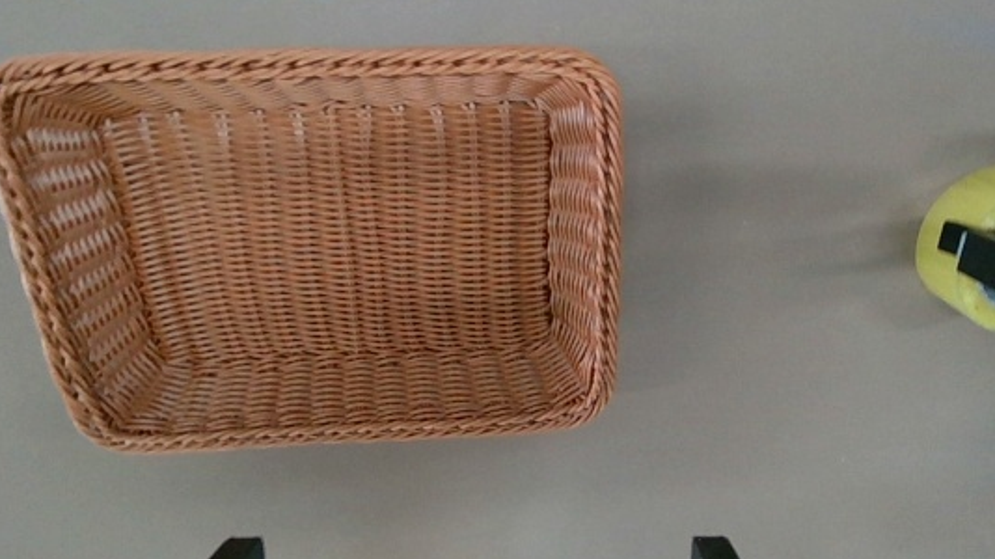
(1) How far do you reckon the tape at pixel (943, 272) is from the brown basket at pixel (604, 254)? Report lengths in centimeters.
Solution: 25.2 cm
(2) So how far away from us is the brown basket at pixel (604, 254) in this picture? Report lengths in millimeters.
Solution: 433 mm
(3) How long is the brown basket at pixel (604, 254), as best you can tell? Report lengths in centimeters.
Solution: 34.2 cm
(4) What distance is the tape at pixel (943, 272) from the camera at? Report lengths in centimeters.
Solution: 49.8 cm
